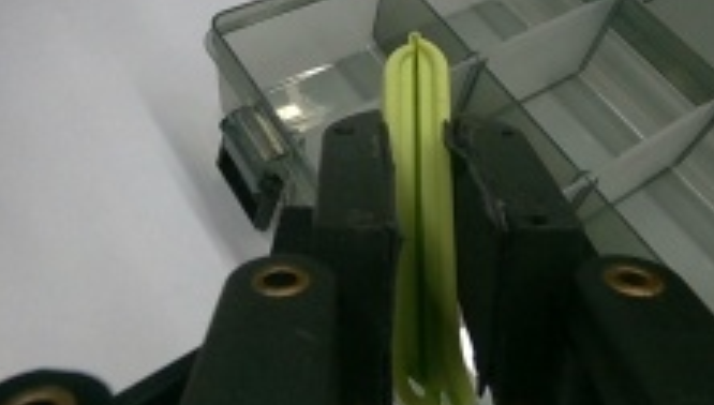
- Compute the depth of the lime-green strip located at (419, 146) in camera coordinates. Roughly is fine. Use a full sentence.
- From the lens, the lime-green strip located at (419, 146) is about 0.09 m away.
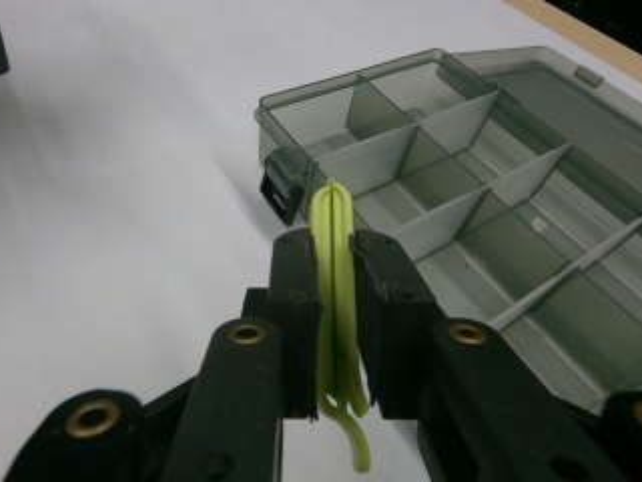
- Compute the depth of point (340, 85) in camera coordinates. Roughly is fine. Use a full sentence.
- From the lens, point (340, 85) is about 0.24 m away.
